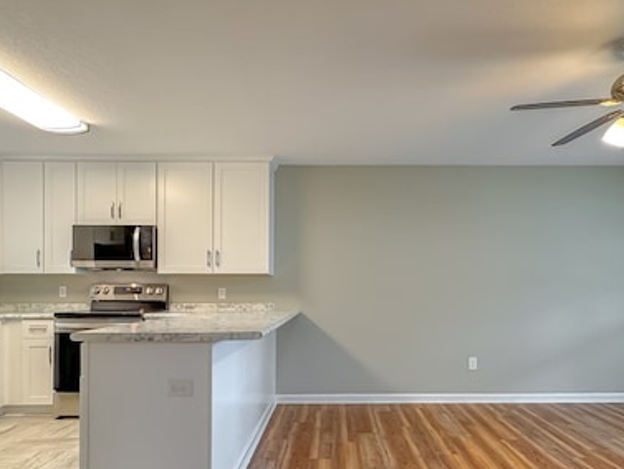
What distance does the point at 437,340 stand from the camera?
4833 mm

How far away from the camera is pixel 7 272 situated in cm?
500

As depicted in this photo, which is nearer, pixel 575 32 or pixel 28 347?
pixel 575 32

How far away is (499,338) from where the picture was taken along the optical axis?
4784mm

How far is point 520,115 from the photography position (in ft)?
11.5

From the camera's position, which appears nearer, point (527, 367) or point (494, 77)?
point (494, 77)

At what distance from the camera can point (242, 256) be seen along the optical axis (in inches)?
189

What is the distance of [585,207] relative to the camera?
16.1ft

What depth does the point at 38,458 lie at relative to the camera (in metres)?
3.35

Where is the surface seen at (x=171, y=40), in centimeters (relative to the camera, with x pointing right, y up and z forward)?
(-68, 95, 267)

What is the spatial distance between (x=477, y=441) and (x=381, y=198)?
2.61 metres

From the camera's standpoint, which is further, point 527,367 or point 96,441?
point 527,367

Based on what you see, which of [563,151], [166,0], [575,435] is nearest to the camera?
[166,0]

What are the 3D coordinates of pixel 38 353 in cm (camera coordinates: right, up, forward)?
(-246, -112, 458)

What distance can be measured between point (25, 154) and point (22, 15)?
9.60ft

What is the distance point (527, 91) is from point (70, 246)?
169 inches

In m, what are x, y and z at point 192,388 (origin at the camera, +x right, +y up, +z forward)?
(-0.57, -0.77, 2.36)

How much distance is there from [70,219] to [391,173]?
3.20 m

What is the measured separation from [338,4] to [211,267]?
122 inches

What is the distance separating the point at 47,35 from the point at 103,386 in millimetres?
1760

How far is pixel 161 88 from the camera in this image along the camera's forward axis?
3299 millimetres

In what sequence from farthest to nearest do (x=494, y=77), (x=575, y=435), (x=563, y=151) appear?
(x=563, y=151)
(x=575, y=435)
(x=494, y=77)

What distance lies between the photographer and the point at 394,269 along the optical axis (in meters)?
4.97
